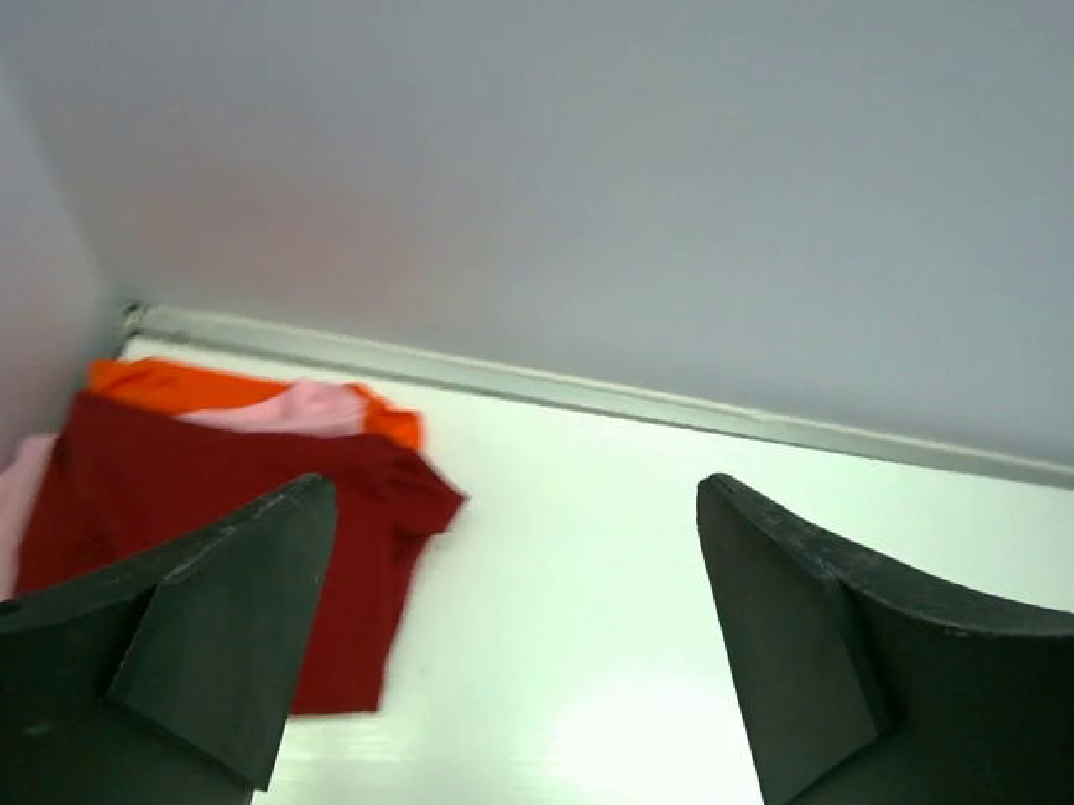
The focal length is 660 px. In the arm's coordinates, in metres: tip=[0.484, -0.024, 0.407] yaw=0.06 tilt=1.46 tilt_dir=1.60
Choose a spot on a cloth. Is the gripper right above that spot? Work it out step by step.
Cloth: pixel (136, 478)
Going straight down, the gripper lands at: (395, 718)
Gap right in the picture: about -0.193 m
Gap up in the picture: about 0.135 m
Picture right, in the arm's axes = (cos(yaw), sin(yaw)) = (cos(0.06), sin(0.06)) = (0.998, 0.060)
Picture up, in the arm's axes = (-sin(yaw), cos(yaw)) = (-0.060, 0.998)
Move = gap right * picture right + gap up * picture up = -0.193 * (0.998, 0.060) + 0.135 * (-0.060, 0.998) = (-0.201, 0.123) m
New position = tip + move = (0.484, -0.024) + (-0.201, 0.123) = (0.283, 0.099) m
Distance to move = sqrt((-0.201)^2 + 0.123^2) = 0.236 m
Lined up (within 0.02 m)? 0.236 >= 0.02, so no
